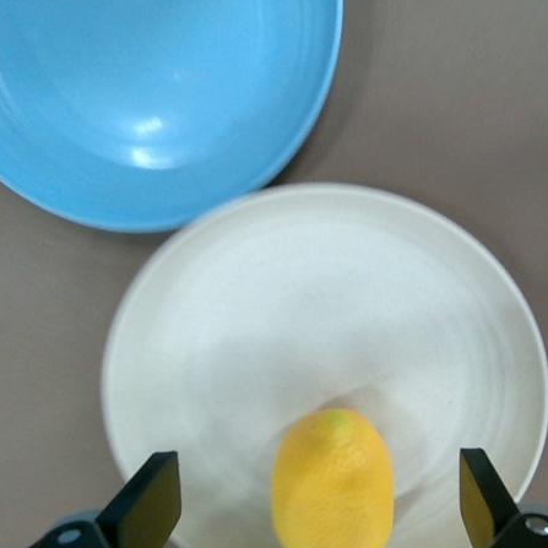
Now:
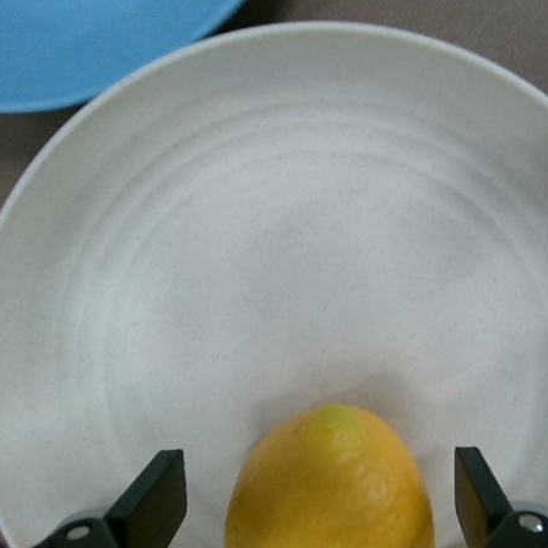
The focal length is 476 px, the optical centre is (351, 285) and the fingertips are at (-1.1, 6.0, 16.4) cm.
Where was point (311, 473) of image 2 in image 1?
[322, 450]
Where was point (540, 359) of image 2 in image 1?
[466, 378]
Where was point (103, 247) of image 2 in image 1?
[185, 305]
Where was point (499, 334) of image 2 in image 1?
[440, 362]
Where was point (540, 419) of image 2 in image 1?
[465, 415]
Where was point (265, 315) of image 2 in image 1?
[290, 349]
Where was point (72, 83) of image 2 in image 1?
[169, 216]
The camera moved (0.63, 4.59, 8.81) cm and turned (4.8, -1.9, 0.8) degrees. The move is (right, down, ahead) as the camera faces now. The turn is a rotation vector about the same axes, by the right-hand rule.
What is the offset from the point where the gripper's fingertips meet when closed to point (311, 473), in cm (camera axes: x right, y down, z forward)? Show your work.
Same point in image 1: (322, 450)
Lens distortion: small
Corrected for the turn = (322, 450) rotated by (-4.8, 1.9, -0.8) degrees = (340, 496)
Parallax in x = 340 - 311 = 29 px
Pixels from centre = 340 - 351 = -11 px
Depth = (focal length * move right - pixels from centre * move ahead) / parallax = (476 * 0.63 - (-11) * 8.81) / 29 = (299.88 - (-96.91)) / 29 = 396.79 / 29 = 13.7 cm
Right of the camera = (x - centre x) * depth / focal length = (311 - 351) * 13.7 / 476 = -1.2 cm
Down from the camera = (y - centre y) * depth / focal length = (473 - 285) * 13.7 / 476 = 5.4 cm
Offset = (right, down, depth) - fingertips = (-1.2, 5.4, 13.7) - (-1.1, 6.0, 16.4) = (-0.1, -0.6, -2.7) cm
Between the fingers? maybe
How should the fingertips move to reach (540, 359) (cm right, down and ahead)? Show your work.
Same point in image 1: (466, 378)
Lens distortion: small
Corrected for the turn = (466, 378) rotated by (-4.8, 1.9, -0.8) degrees = (487, 419)
Parallax in y = 419 - 359 = 60 px
Pixels from centre = 419 - 285 = 134 px
Depth = (focal length * move down - pixels from centre * move ahead) / parallax = (476 * 4.59 - 134 * 8.81) / 60 = (2184.84 - 1180.54) / 60 = 1004.3 / 60 = 16.7 cm
Right of the camera = (x - centre x) * depth / focal length = (540 - 351) * 16.7 / 476 = 6.6 cm
Down from the camera = (y - centre y) * depth / focal length = (359 - 285) * 16.7 / 476 = 2.6 cm
Offset = (right, down, depth) - fingertips = (6.6, 2.6, 16.7) - (-1.1, 6.0, 16.4) = (7.7, -3.4, 0.3) cm
Between the fingers? no
